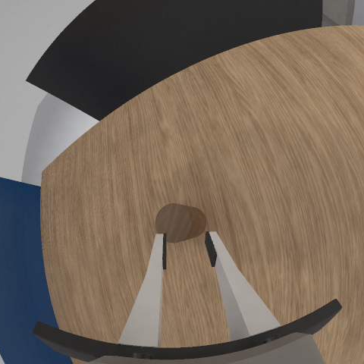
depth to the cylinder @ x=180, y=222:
12 centimetres.
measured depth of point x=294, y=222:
12 centimetres.
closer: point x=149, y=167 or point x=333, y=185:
Point x=333, y=185.
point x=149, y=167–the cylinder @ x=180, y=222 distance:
9 centimetres.
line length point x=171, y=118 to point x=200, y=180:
9 centimetres.
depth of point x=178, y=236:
12 centimetres.
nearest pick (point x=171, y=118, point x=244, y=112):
Point x=244, y=112.
